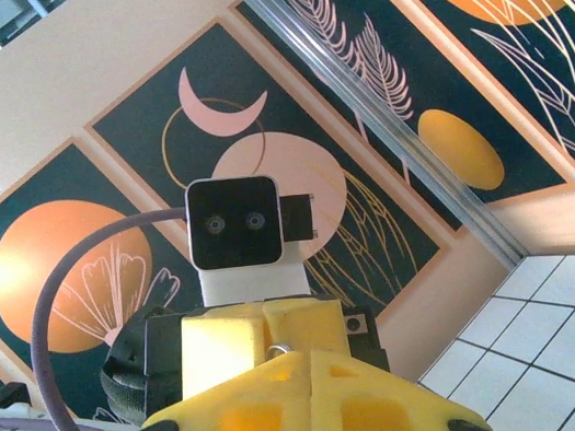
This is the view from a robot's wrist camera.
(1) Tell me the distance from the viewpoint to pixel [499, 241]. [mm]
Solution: 802
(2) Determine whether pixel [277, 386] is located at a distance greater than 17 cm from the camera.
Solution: No
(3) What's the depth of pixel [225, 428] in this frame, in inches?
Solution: 2.7
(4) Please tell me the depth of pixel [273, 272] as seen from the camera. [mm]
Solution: 198
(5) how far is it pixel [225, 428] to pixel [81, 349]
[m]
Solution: 0.782
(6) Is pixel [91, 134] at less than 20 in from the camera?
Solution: No
